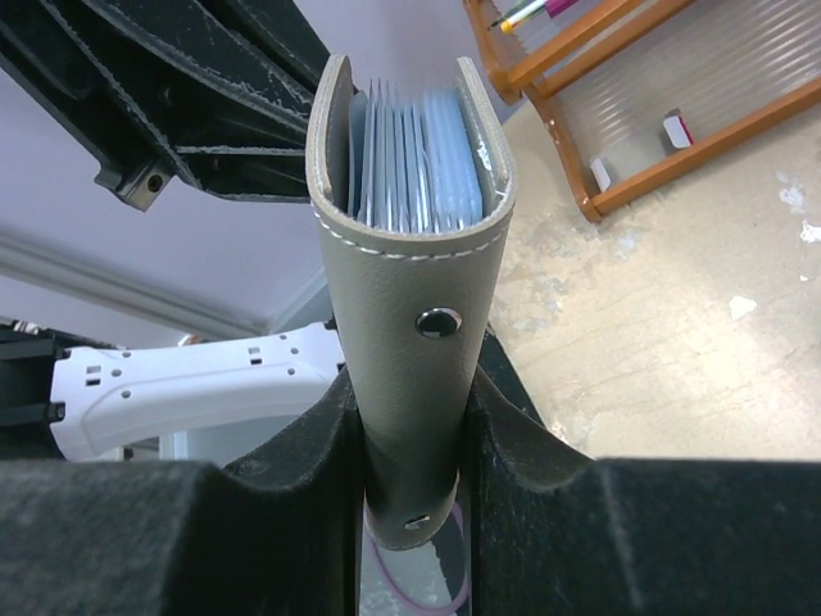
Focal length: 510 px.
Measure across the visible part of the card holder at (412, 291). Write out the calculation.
Physical span ≈ 2.6 cm
Edge pixels: (333, 308), (495, 280)
Span in the image = √((495 − 333)² + (308 − 280)²) = 164 px
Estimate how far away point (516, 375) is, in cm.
47.8
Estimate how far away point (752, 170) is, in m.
0.396
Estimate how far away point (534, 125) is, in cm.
56.0
